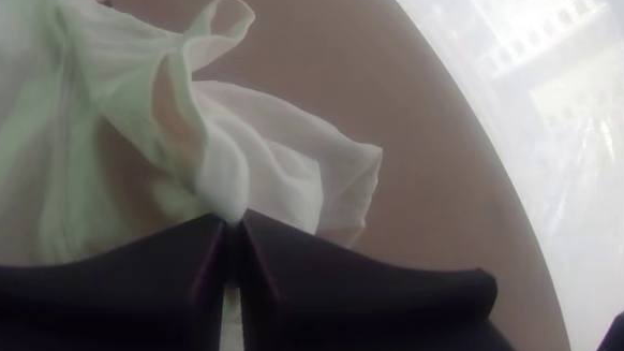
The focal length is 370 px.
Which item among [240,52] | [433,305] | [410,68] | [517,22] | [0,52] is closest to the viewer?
[433,305]

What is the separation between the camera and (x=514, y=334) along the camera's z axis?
11.71 inches

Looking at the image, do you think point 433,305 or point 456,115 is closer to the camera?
point 433,305

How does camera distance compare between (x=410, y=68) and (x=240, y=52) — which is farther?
(x=410, y=68)

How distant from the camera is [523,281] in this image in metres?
0.31

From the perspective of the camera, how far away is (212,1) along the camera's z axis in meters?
0.23

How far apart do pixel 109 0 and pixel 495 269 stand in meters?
0.37

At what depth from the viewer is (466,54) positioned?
41.9 cm

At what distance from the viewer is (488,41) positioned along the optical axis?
0.43m

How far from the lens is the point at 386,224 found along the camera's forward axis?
0.25 meters

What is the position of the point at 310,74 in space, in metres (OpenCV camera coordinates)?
(0.000, -0.069, 0.247)

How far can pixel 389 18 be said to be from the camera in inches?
11.57

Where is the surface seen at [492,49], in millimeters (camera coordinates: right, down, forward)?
(252, -155, 435)

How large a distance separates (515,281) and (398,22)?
0.26 metres

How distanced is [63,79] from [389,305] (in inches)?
6.22

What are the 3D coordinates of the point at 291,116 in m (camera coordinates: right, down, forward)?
(-0.010, -0.029, 0.177)

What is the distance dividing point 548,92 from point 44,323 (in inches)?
22.04

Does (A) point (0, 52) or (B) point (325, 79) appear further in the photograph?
(B) point (325, 79)

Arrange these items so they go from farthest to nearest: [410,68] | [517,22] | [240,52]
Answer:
1. [517,22]
2. [410,68]
3. [240,52]

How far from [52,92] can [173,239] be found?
0.12 m

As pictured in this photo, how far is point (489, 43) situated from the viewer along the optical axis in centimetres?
43.4

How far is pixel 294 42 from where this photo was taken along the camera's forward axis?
9.71 inches

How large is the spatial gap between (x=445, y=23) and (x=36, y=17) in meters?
0.43
